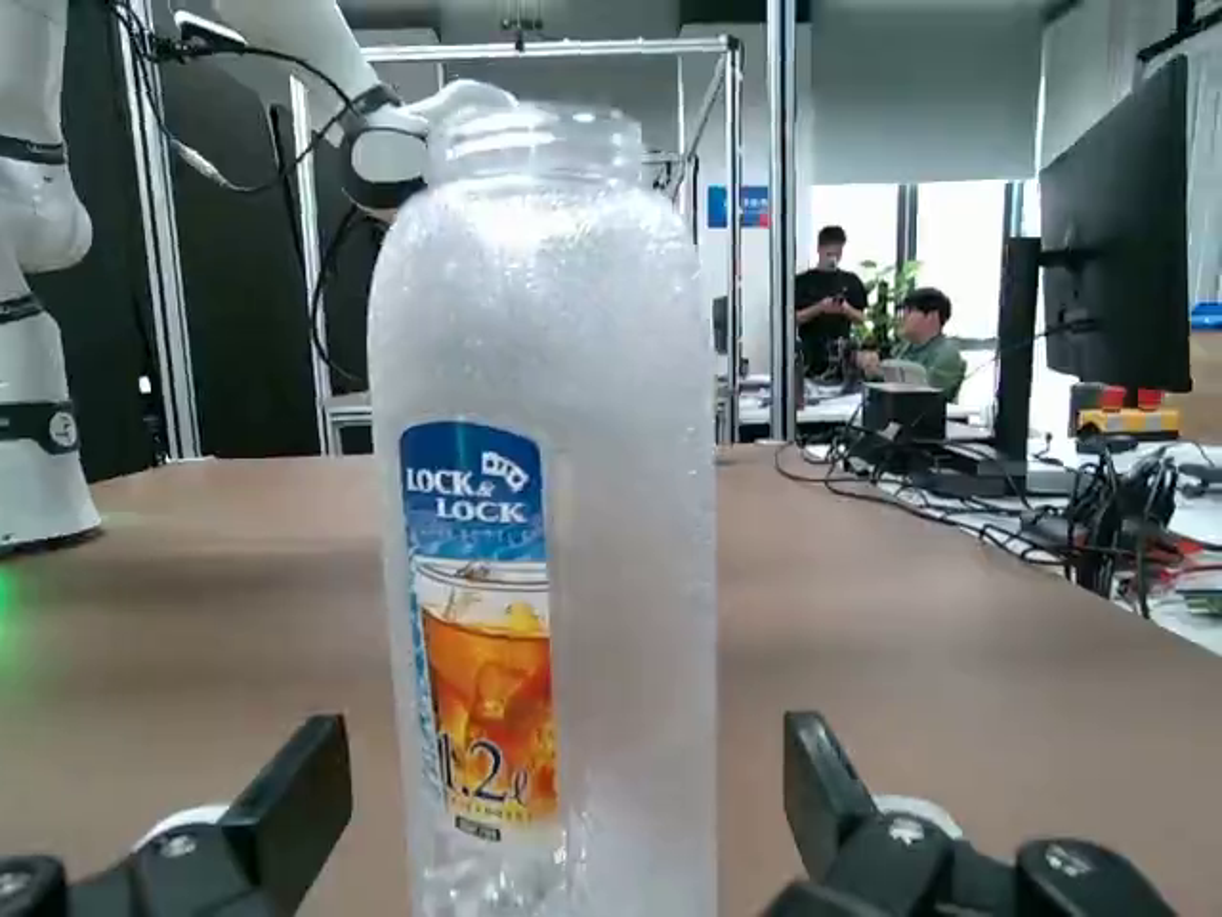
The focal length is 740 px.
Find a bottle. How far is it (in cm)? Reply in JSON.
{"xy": [541, 348], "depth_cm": 15.7}
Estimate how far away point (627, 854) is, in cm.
17.8
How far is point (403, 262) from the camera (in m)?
0.165
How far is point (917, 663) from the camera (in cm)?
43.9
